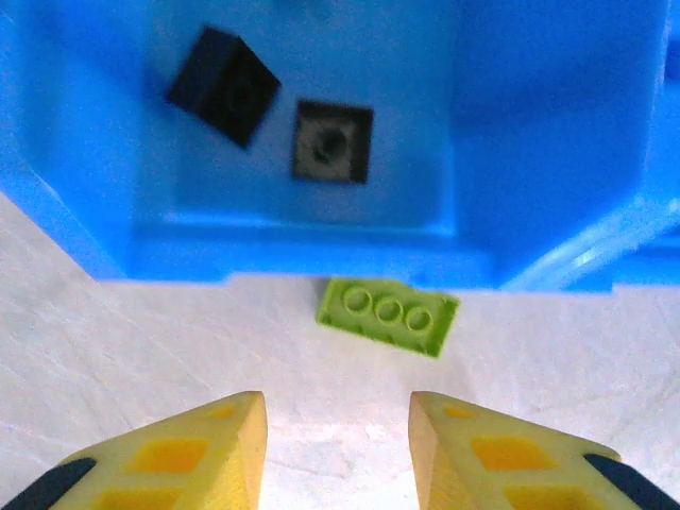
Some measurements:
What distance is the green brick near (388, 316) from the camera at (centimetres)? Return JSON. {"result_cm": 19.9}
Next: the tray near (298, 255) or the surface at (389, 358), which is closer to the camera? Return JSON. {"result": "tray near (298, 255)"}
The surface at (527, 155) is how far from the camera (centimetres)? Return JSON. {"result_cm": 13.9}
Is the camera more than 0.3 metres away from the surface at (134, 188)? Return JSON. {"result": false}
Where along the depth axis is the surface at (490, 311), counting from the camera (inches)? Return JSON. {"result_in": 8.6}
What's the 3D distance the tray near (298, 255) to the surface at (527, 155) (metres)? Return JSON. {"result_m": 0.084}
